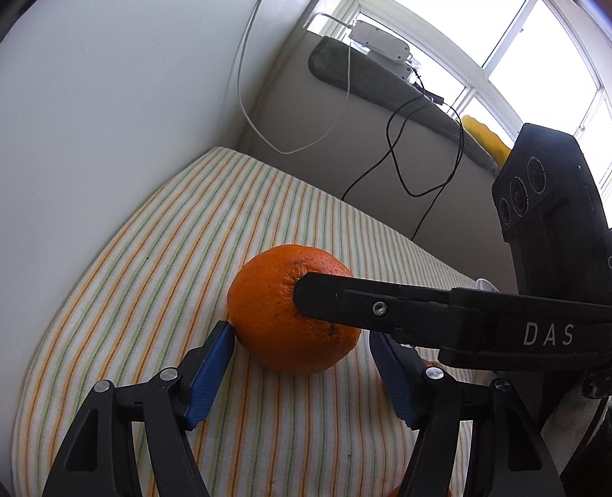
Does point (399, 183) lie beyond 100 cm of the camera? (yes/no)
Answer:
no
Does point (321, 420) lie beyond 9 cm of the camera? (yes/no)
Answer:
yes
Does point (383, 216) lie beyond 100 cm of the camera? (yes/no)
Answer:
no
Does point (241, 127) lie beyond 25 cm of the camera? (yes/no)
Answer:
yes
